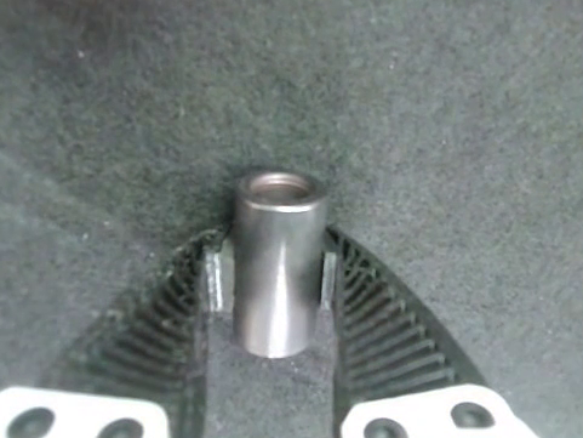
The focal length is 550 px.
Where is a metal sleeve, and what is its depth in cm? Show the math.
Location: (281, 225)
Opposite edges: (268, 357), (283, 173)
Span in the image = sqrt((283 - 268)^2 + (357 - 173)^2) = 185 px
Real span ≈ 3.9 cm
Distance = focal length * real span / span in the image = 550 * 3.9 / 185 = 11.6 cm
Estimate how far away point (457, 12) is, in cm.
12.7
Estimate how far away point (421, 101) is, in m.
0.13
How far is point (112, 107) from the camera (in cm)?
11.9
